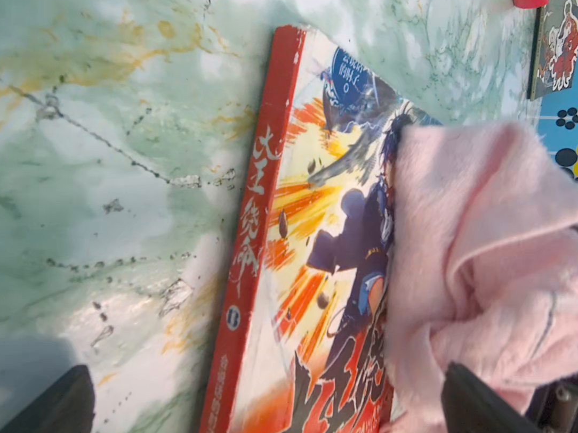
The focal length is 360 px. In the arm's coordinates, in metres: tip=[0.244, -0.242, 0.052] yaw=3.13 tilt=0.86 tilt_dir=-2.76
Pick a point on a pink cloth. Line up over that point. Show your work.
Pink cloth: pixel (501, 284)
Spot straight below the gripper: (182, 330)
Offset right in the picture ≈ 0.121 m
Offset up in the picture ≈ -0.004 m
Picture right, in the arm's axes = (cos(yaw), sin(yaw)) = (cos(3.13), sin(3.13)) = (-1.000, 0.012)
Picture up, in the arm's axes = (-sin(yaw), cos(yaw)) = (-0.012, -1.000)
Move = offset right × picture right + offset up × picture up = 0.121 × (-1.000, 0.012) + (-0.004) × (-0.012, -1.000) = (-0.121, 0.005) m
Target = tip + move = (0.244, -0.242) + (-0.121, 0.005) = (0.123, -0.237) m
Distance to move = √((-0.121)² + 0.005²) = 0.121 m
Lined up to begin with (within 0.02 m)? 0.121 ≥ 0.02, so no
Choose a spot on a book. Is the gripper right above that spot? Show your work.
Book: pixel (298, 397)
Spot straight below the gripper: (182, 330)
Offset right in the picture ≈ 0.041 m
Offset up in the picture ≈ -0.039 m
Picture right, in the arm's axes = (cos(yaw), sin(yaw)) = (cos(3.13), sin(3.13)) = (-1.000, 0.012)
Picture up, in the arm's axes = (-sin(yaw), cos(yaw)) = (-0.012, -1.000)
Move = offset right × picture right + offset up × picture up = 0.041 × (-1.000, 0.012) + (-0.039) × (-0.012, -1.000) = (-0.041, 0.039) m
Target = tip + move = (0.244, -0.242) + (-0.041, 0.039) = (0.203, -0.203) m
Distance to move = √((-0.041)² + 0.039²) = 0.057 m
Lined up (within 0.02 m)? 0.057 ≥ 0.02, so no
